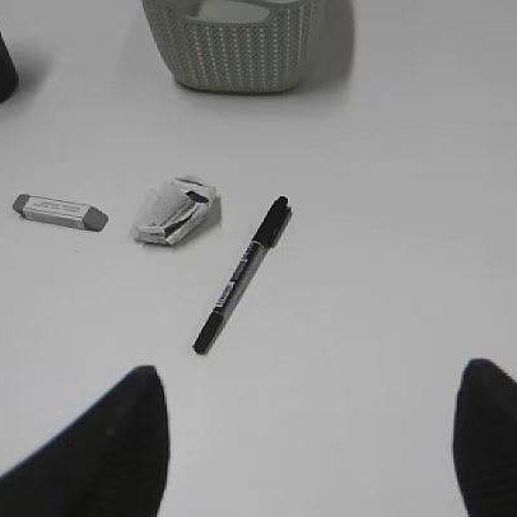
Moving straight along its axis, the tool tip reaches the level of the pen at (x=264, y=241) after 312 mm.
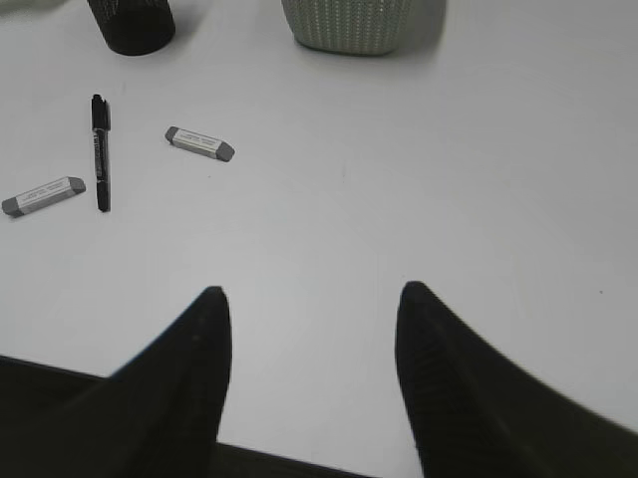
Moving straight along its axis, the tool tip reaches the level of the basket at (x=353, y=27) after 422 mm.
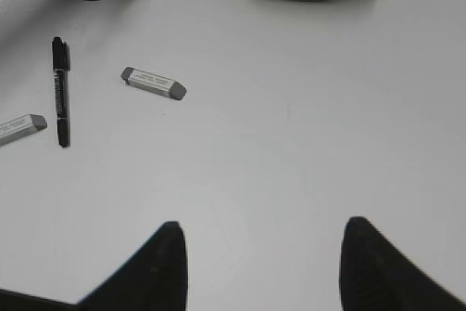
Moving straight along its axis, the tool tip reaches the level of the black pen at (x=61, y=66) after 367 mm.
